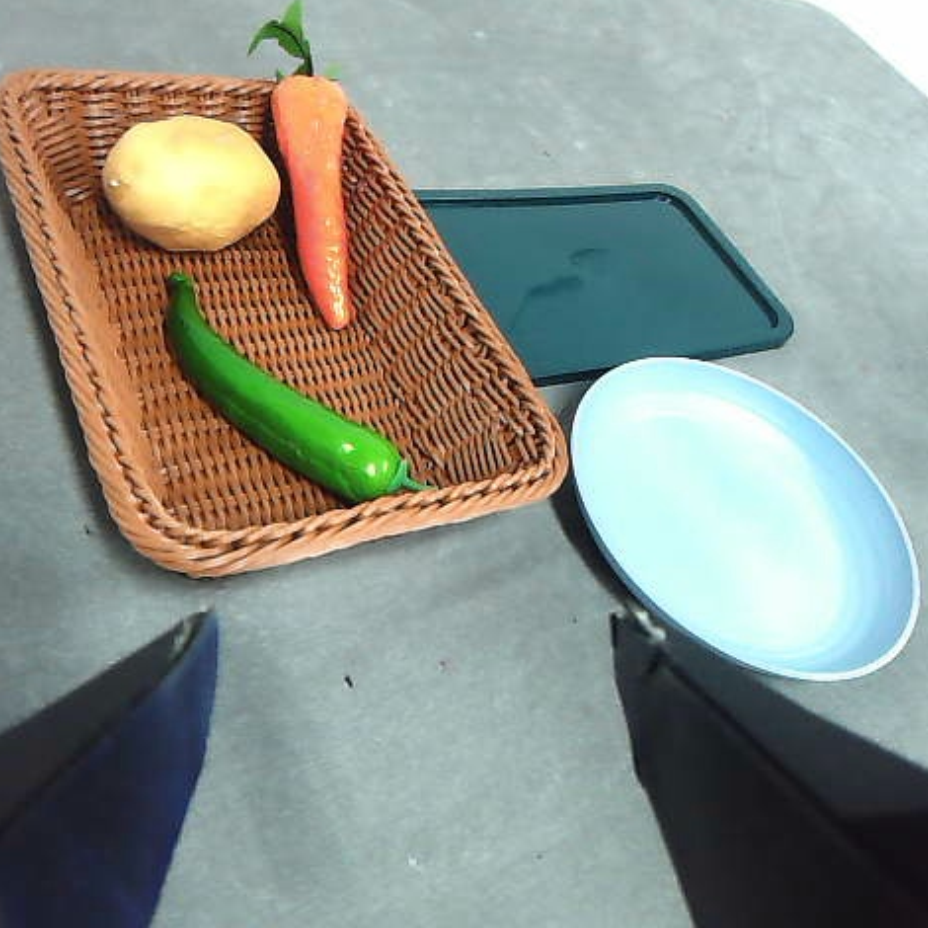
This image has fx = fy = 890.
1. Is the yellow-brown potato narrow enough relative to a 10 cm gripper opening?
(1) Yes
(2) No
1
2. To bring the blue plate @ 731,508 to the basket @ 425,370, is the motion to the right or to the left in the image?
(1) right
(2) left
2
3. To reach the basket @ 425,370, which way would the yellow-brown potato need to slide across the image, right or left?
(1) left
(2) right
2
